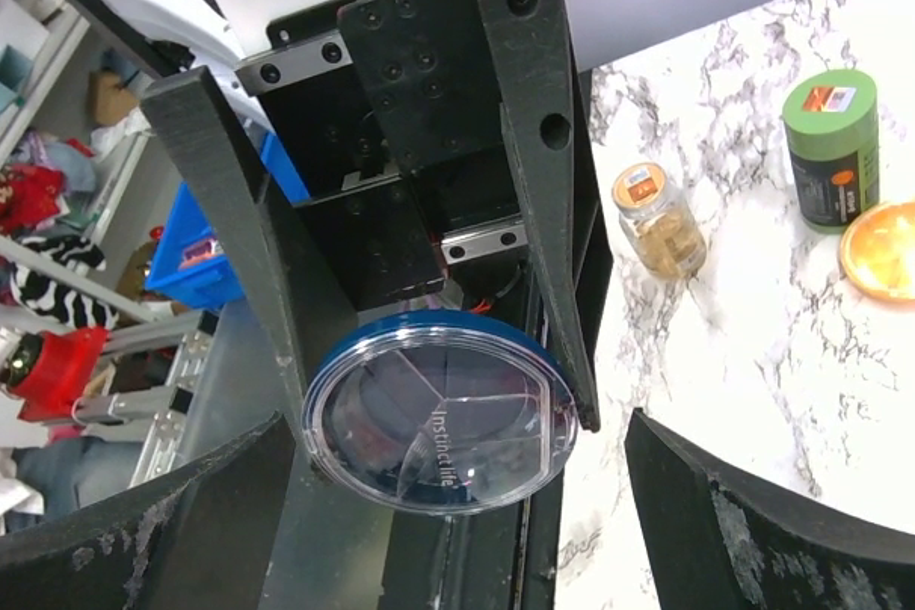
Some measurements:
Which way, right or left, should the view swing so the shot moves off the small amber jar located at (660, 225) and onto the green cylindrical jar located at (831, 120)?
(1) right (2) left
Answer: 1
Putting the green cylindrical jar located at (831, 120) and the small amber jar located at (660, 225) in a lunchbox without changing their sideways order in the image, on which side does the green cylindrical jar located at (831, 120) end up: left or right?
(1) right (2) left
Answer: 1
